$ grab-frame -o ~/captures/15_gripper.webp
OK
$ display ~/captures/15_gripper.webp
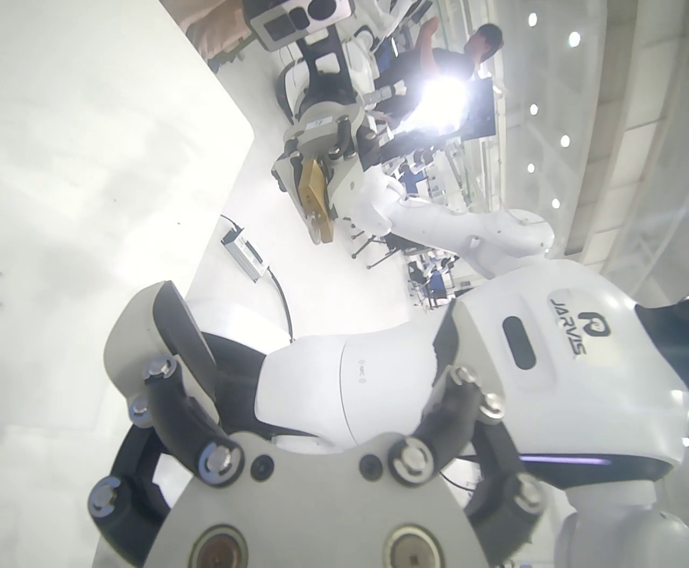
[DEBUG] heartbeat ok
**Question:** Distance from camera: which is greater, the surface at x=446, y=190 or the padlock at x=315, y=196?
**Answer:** The surface at x=446, y=190

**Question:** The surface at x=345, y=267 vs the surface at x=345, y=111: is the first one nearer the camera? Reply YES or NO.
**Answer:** NO

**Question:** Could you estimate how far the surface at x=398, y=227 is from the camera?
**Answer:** 56.7 centimetres

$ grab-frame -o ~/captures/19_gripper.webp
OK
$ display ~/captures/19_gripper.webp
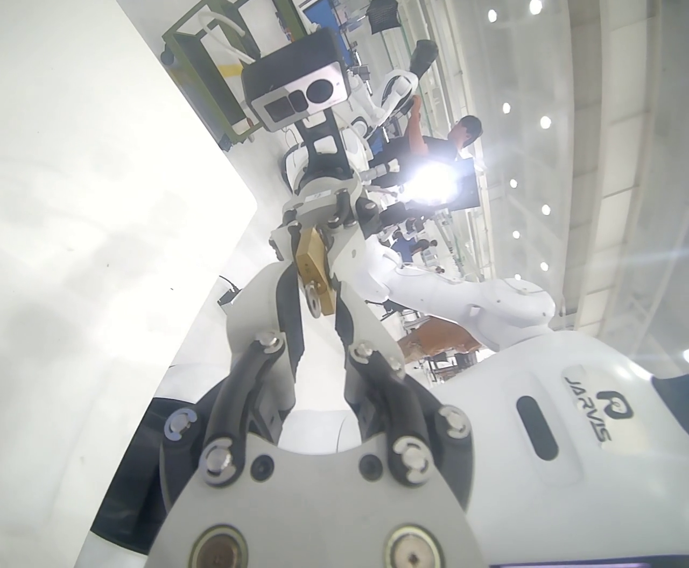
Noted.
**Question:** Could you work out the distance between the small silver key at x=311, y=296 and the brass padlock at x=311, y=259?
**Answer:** 2.0 centimetres

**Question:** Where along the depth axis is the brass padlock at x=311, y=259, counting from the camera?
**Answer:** 13.7 centimetres

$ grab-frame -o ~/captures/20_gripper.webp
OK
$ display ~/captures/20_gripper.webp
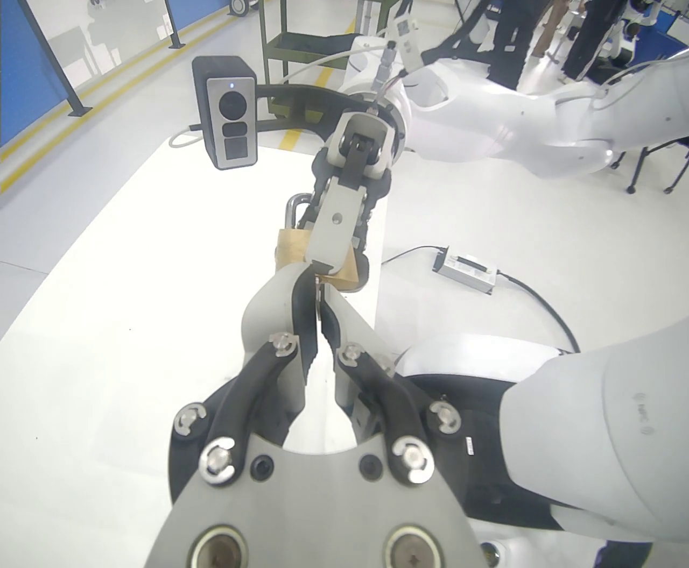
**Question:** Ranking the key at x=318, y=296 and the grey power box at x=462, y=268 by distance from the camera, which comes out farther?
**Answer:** The grey power box

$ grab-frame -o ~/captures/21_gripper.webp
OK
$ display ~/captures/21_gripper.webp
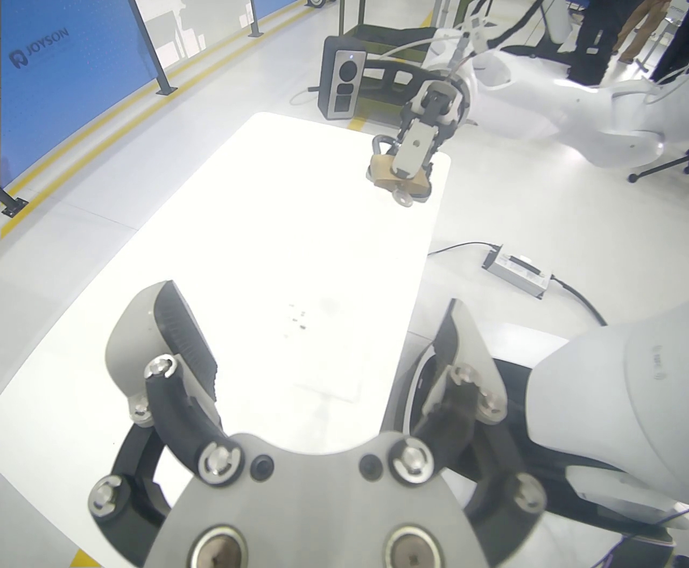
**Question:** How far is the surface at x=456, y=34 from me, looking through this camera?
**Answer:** 27.1 centimetres

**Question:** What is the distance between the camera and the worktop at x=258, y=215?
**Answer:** 56.4 centimetres

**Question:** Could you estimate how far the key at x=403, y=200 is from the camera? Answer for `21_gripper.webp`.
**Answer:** 20.4 centimetres

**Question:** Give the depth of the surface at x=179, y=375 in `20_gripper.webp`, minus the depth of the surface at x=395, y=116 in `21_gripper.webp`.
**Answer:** -136.3 centimetres

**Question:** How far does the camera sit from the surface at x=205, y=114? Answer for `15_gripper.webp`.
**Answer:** 49.1 centimetres

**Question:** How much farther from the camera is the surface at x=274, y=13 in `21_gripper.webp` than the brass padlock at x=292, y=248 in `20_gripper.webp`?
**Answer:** 286.4 centimetres

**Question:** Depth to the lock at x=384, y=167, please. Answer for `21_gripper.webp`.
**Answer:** 20.6 centimetres

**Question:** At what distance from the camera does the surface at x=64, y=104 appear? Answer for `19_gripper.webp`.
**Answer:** 29.8 centimetres

